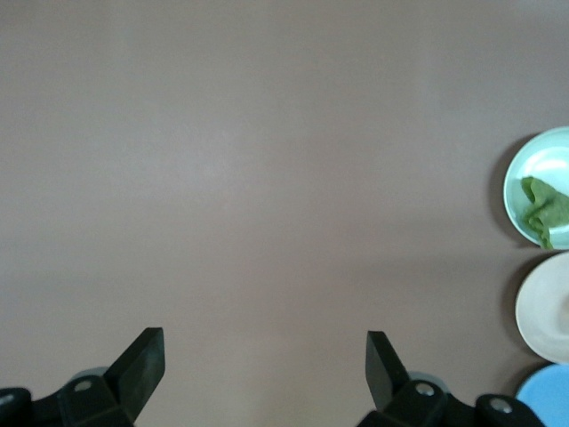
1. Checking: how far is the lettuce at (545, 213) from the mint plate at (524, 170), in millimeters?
Approximately 79 mm.
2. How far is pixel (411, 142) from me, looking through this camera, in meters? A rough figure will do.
The depth is 0.58 m.
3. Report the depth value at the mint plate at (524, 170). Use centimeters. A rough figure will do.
I'd say 57 cm.
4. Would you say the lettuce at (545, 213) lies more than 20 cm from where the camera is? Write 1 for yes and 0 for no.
1
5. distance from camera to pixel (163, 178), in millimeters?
Roughly 609 mm from the viewpoint.
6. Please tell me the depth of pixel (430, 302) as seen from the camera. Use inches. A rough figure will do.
That's 24 in.
